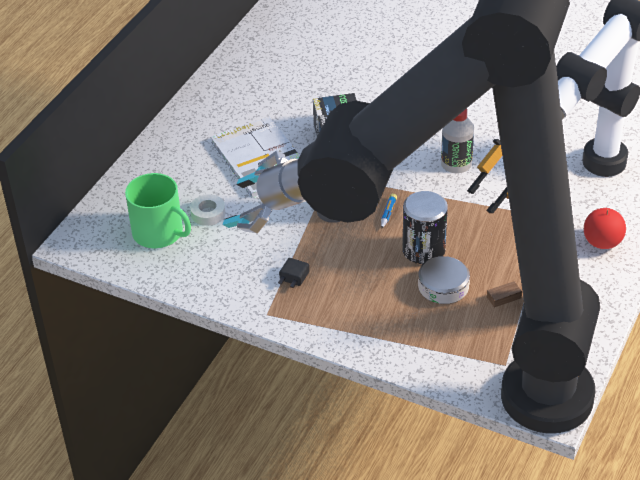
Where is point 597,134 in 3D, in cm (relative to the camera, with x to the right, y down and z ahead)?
(49.6, -18.8, 251.8)

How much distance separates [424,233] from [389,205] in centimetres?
16.3

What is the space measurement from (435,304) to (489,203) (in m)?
0.268

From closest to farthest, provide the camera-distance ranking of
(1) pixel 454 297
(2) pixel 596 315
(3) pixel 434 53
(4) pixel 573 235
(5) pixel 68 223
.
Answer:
(3) pixel 434 53 → (4) pixel 573 235 → (2) pixel 596 315 → (1) pixel 454 297 → (5) pixel 68 223

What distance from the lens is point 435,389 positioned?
220.6 centimetres

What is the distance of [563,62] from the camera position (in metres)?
2.296

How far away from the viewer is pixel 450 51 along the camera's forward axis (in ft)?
5.669

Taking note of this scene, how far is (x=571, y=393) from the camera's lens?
2.133m

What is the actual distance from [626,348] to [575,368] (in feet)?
4.416

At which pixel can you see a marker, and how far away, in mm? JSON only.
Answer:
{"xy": [388, 210], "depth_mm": 2483}

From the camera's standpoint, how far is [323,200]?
1812 mm

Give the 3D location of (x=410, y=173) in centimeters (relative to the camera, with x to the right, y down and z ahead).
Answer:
(16.5, -12.1, 257.2)

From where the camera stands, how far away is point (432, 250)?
2.376 meters

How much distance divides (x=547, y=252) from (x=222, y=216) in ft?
2.460

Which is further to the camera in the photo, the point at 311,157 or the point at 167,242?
the point at 167,242

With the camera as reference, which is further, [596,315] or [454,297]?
[454,297]

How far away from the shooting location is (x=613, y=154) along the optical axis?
2534mm

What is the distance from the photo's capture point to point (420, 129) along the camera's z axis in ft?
5.783
